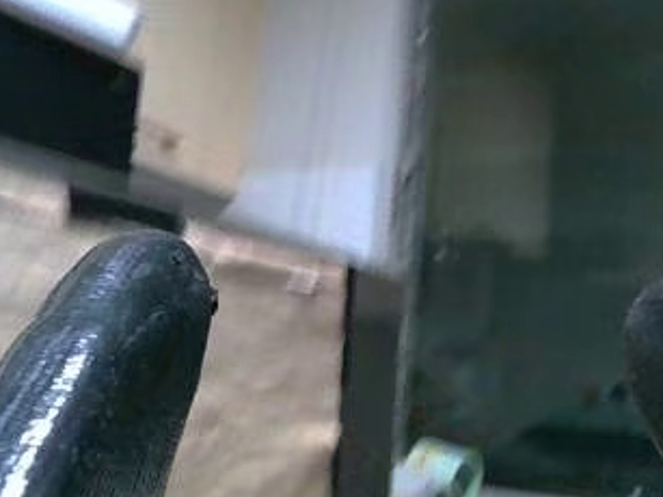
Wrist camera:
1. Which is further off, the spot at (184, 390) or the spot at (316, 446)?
spot at (316, 446)
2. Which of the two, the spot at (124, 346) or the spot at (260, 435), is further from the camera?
spot at (260, 435)
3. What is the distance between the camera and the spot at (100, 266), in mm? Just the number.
85
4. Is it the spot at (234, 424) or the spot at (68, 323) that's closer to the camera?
spot at (68, 323)
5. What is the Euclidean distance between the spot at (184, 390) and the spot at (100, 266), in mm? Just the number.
18
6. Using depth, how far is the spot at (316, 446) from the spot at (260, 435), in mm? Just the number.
53
